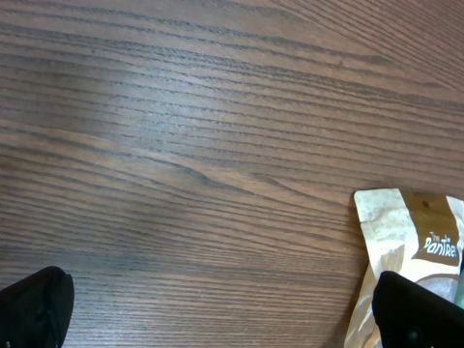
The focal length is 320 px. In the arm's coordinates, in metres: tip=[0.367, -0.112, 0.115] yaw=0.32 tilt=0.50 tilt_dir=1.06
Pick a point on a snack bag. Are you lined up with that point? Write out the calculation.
Snack bag: at (414, 222)
Where the gripper would land: (147, 202)
Gap right in the picture ≈ 0.212 m
Gap up in the picture ≈ -0.026 m
Picture right, in the arm's axes = (cos(yaw), sin(yaw)) = (cos(0.32), sin(0.32)) = (0.949, 0.315)
Picture up, in the arm's axes = (-sin(yaw), cos(yaw)) = (-0.315, 0.949)
Move = gap right × picture right + gap up × picture up = 0.212 × (0.949, 0.315) + (-0.026) × (-0.315, 0.949) = (0.209, 0.042) m
New position = tip + move = (0.367, -0.112) + (0.209, 0.042) = (0.576, -0.070) m
Length of the move = √(0.209² + 0.042²) = 0.213 m
Lined up (within 0.02 m)? 0.213 ≥ 0.02, so no
